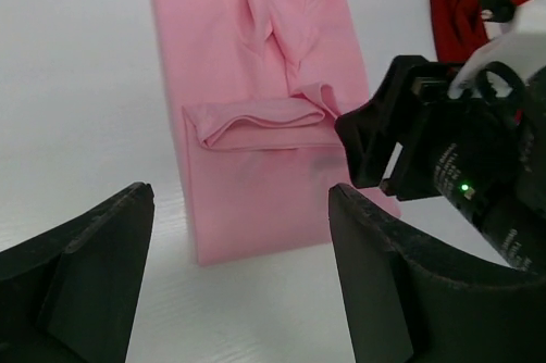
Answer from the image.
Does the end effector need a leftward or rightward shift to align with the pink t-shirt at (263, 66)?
right

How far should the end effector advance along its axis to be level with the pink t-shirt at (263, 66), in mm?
256 mm

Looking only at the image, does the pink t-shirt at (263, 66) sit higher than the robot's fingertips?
yes

